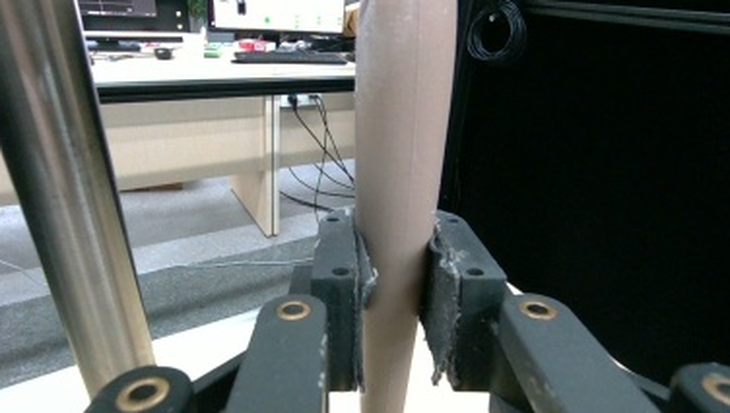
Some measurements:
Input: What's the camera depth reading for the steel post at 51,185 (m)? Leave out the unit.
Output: 0.09
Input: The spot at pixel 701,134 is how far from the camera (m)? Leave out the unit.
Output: 0.85
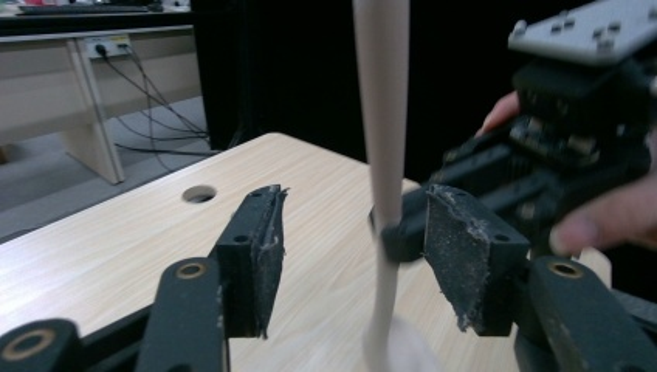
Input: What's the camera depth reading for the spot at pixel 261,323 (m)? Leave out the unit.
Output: 0.08
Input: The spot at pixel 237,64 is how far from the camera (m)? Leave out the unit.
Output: 1.26
